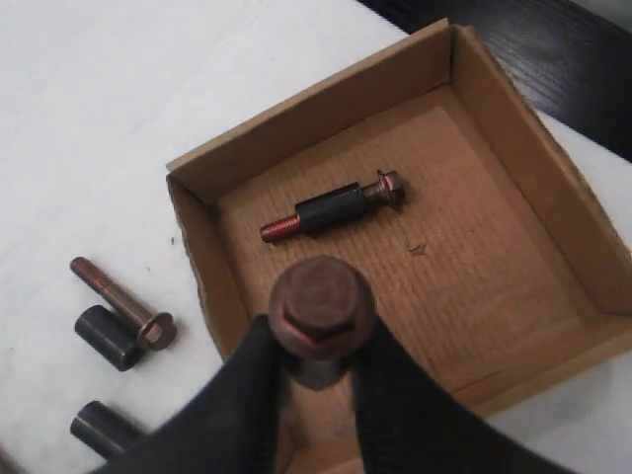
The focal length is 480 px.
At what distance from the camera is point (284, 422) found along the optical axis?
0.737 feet

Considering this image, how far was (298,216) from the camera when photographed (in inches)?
9.39

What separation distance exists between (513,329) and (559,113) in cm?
11.4

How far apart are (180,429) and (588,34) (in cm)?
28.2

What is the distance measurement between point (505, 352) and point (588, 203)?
0.243 ft

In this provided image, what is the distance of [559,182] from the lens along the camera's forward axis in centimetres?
20.3

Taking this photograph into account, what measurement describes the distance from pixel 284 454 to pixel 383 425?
146 mm

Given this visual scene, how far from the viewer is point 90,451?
0.24m

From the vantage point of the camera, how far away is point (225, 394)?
0.263 feet

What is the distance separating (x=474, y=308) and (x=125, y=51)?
0.848 feet

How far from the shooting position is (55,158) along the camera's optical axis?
29.6cm

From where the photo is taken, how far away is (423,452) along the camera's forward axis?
0.209 feet

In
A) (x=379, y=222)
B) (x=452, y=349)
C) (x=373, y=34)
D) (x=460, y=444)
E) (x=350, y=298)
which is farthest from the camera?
(x=373, y=34)

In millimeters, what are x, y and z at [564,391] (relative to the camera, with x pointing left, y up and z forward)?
(-107, -76, 211)

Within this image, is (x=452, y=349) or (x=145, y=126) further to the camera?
(x=145, y=126)

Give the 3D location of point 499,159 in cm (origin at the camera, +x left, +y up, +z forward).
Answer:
(-9.2, 2.8, 24.4)

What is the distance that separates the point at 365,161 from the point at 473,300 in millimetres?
89

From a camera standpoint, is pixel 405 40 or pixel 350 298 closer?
pixel 350 298

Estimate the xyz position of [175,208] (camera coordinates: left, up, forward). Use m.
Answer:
(0.067, 0.003, 0.229)

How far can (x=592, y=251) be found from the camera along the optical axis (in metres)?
0.20

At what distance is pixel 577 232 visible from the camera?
20.5 centimetres

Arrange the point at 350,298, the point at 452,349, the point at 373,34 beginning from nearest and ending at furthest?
the point at 350,298 → the point at 452,349 → the point at 373,34

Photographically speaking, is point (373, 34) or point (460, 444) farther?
point (373, 34)
